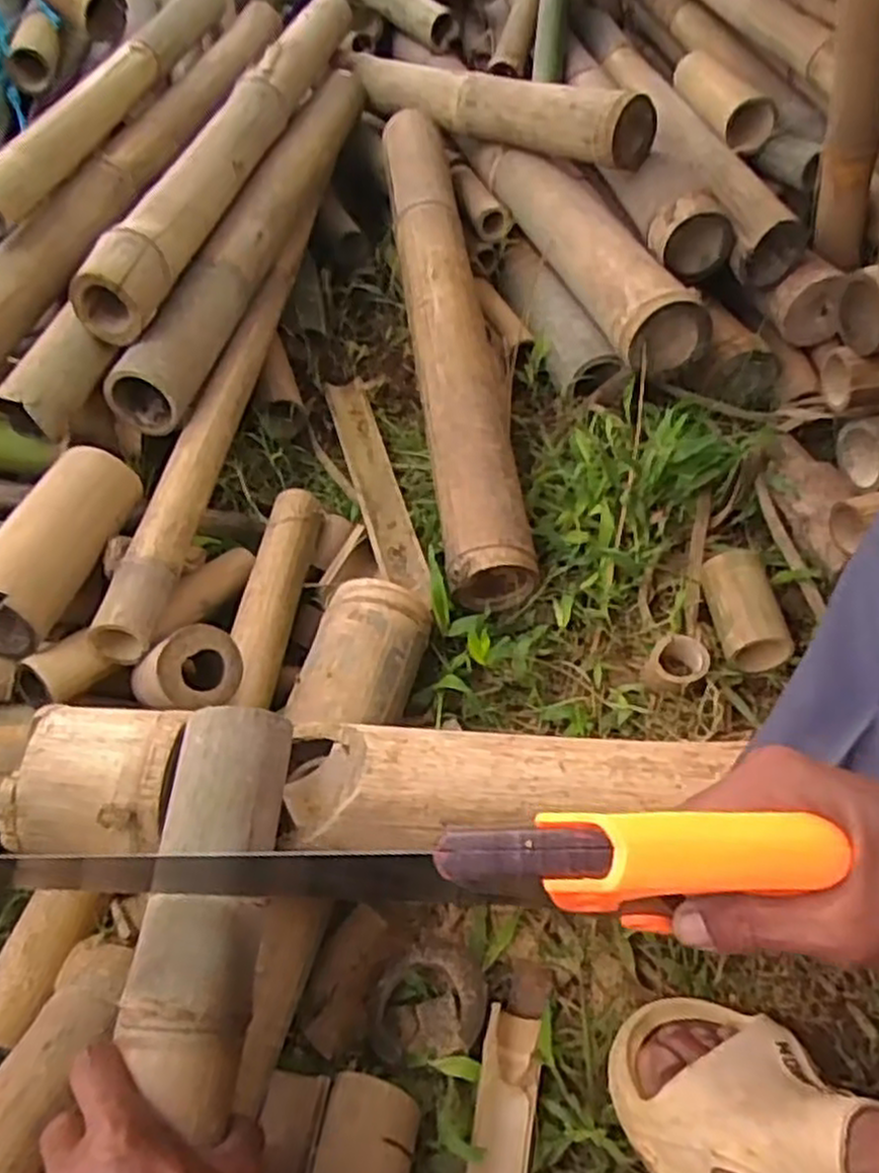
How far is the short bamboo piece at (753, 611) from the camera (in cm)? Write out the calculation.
Endpoints: (721, 552), (767, 671)
True span ≈ 11.3 cm
Span in pixels = √((767 - 721)² + (671 - 552)²) = 128 px
Focal length ≈ 790 px
Depth = focal length · true span / span in pixels = 790 · 11.3 / 128 = 69.7 cm
